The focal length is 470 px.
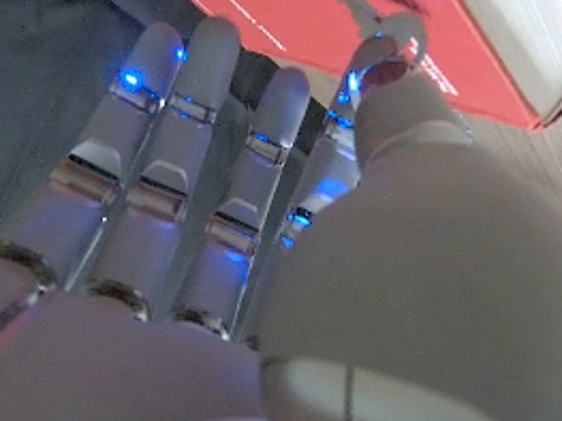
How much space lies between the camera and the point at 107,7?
0.457 metres

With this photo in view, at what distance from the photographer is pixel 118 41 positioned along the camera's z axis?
48.0cm

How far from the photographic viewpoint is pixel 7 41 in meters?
0.415

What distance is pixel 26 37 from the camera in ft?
1.387

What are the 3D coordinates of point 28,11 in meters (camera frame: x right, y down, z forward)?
(-0.222, -0.162, 0.414)

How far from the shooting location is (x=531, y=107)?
0.566ft

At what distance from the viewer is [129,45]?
1.606 feet

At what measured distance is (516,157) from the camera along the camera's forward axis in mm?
363

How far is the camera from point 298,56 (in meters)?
0.287

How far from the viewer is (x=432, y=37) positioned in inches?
6.34
